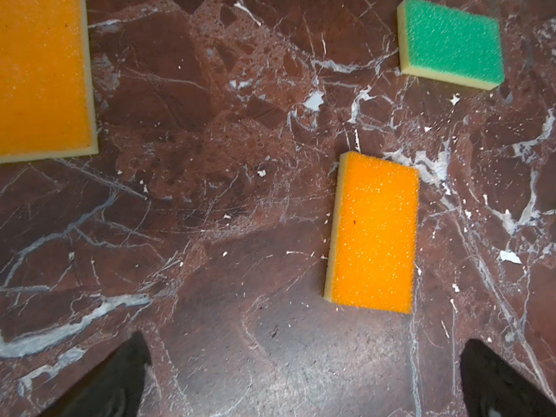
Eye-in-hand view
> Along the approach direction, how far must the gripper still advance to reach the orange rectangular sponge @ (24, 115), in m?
0.133
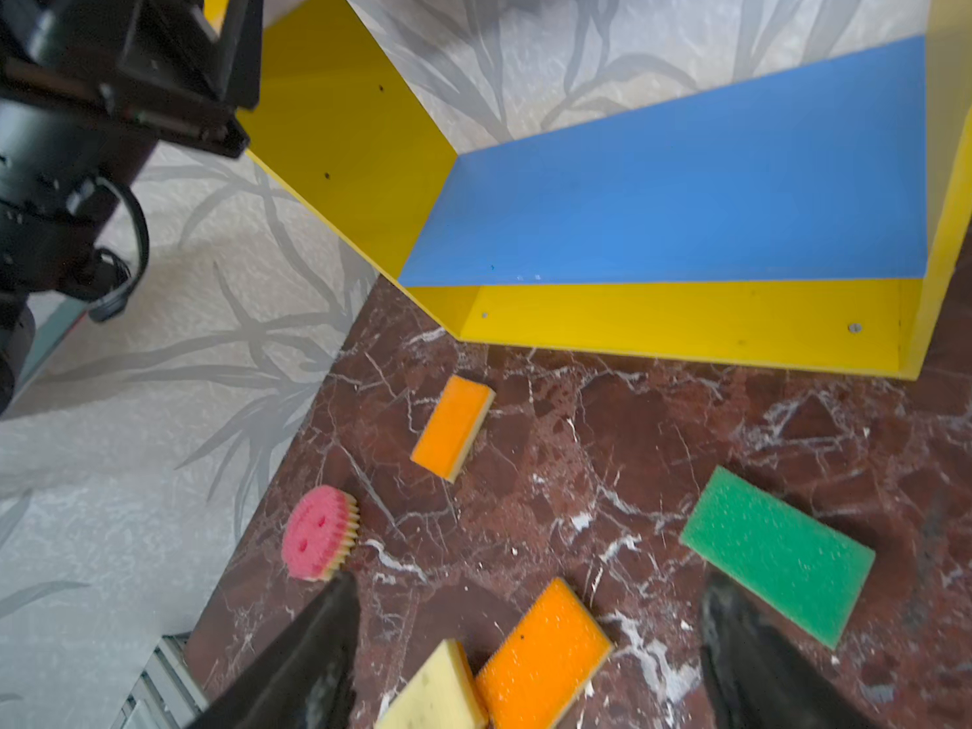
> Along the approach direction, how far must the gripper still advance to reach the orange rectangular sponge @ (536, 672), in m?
0.156
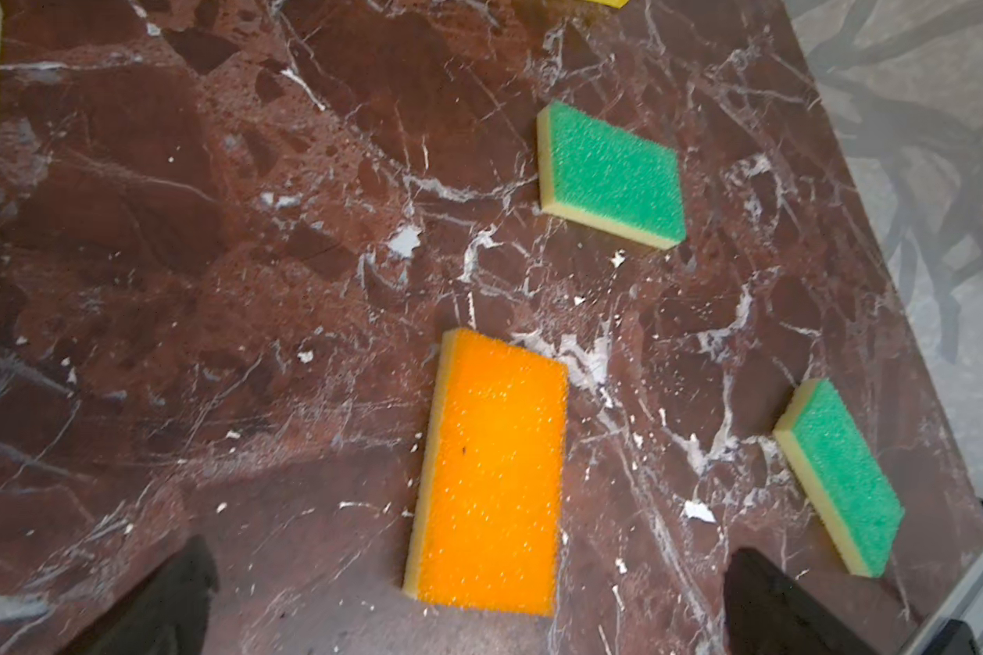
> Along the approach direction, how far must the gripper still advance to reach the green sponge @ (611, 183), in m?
0.273
